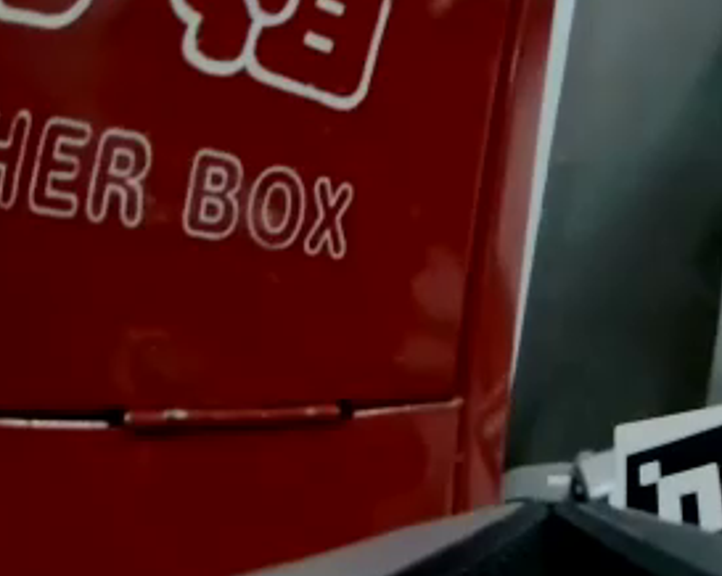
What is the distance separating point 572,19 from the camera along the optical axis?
39.5cm

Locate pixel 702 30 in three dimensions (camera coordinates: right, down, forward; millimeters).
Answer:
(281, -252, 236)

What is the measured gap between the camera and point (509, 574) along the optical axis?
0.077 m

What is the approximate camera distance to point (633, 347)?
0.276 meters

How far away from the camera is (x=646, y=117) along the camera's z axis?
288 mm

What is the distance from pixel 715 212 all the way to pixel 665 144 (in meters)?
0.084

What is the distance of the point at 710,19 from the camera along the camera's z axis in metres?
0.229

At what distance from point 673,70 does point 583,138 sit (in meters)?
0.116

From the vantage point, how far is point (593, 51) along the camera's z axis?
0.354 m

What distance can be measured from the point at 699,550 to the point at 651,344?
0.274m

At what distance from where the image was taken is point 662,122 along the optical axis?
273 mm

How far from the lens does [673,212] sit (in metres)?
0.259

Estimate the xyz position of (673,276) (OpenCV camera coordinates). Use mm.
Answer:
(246, -13, 253)

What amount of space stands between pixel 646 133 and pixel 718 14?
0.140m

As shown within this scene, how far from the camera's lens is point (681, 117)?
256 millimetres

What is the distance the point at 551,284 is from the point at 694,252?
15.1cm

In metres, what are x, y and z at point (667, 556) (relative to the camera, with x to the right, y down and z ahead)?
(0.053, 0.053, 0.050)
